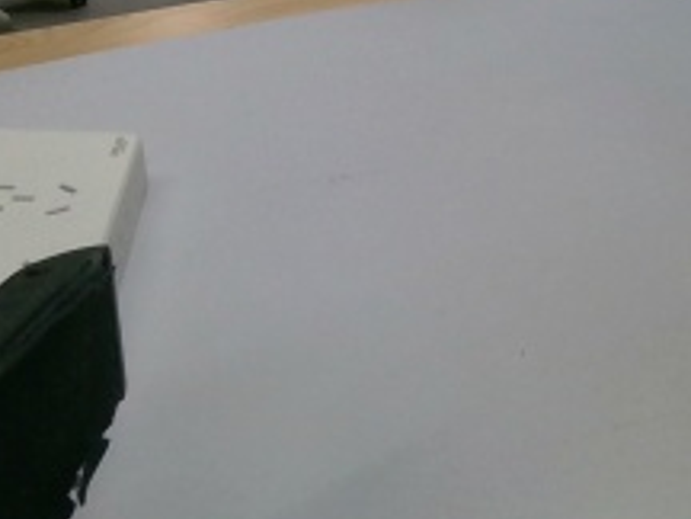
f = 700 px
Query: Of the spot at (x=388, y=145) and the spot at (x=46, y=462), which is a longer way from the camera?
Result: the spot at (x=388, y=145)
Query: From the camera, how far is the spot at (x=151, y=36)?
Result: 18.5 in
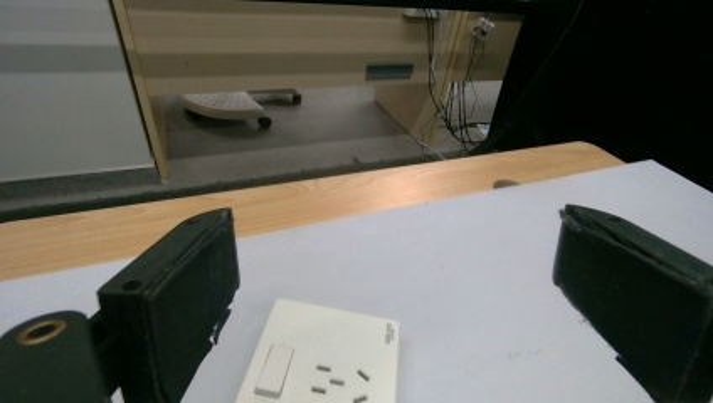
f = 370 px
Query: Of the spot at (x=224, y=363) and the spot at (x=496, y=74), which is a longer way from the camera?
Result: the spot at (x=496, y=74)
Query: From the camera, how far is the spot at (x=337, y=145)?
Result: 67.5 in
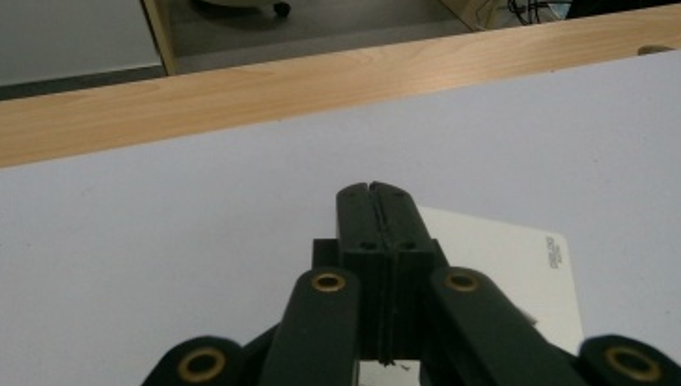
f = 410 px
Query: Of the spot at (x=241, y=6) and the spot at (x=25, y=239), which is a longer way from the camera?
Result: the spot at (x=241, y=6)
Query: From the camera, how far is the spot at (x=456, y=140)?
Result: 9.5 in
